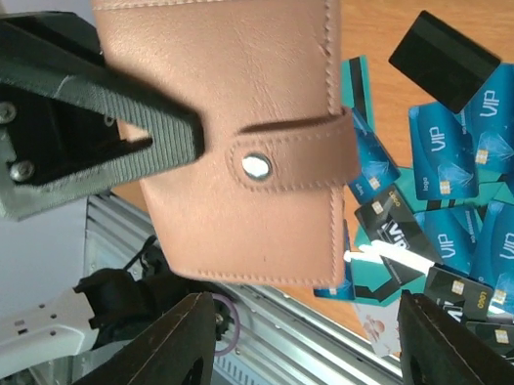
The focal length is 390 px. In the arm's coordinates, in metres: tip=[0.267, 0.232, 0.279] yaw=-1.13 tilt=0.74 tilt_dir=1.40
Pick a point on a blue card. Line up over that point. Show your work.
Blue card: at (445, 169)
Where the gripper would land: (503, 205)
Error right in the image ~ -0.048 m
Error up in the image ~ 0.028 m
Image right, in the arm's axes = (cos(yaw), sin(yaw)) = (cos(-1.13), sin(-1.13)) = (0.427, -0.904)
Image up, in the arm's axes = (-sin(yaw), cos(yaw)) = (0.904, 0.427)
Move = error right * image right + error up * image up = -0.048 * (0.427, -0.904) + 0.028 * (0.904, 0.427) = (0.005, 0.055) m
New position = tip + move = (0.267, 0.232) + (0.005, 0.055) = (0.272, 0.287) m
Distance to move = sqrt(0.005**2 + 0.055**2) = 0.055 m
Lined up to begin with (within 0.02 m)? 0.055 >= 0.02, so no
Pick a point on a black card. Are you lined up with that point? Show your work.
Black card: at (449, 64)
Where the gripper would land: (503, 205)
Error right in the image ~ -0.045 m
Error up in the image ~ 0.118 m
Image right, in the arm's axes = (cos(yaw), sin(yaw)) = (cos(-1.13), sin(-1.13)) = (0.427, -0.904)
Image up, in the arm's axes = (-sin(yaw), cos(yaw)) = (0.904, 0.427)
Move = error right * image right + error up * image up = -0.045 * (0.427, -0.904) + 0.118 * (0.904, 0.427) = (0.087, 0.091) m
New position = tip + move = (0.267, 0.232) + (0.087, 0.091) = (0.354, 0.323) m
Distance to move = sqrt(0.087**2 + 0.091**2) = 0.126 m
Lined up (within 0.02 m)? 0.126 >= 0.02, so no
